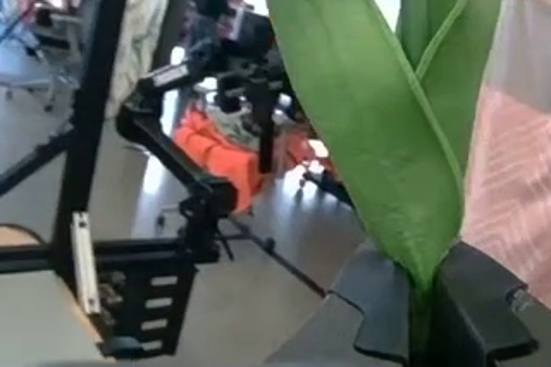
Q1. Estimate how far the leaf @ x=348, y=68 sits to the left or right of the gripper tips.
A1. 0.011 m left

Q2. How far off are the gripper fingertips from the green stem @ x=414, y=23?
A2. approximately 0.045 m

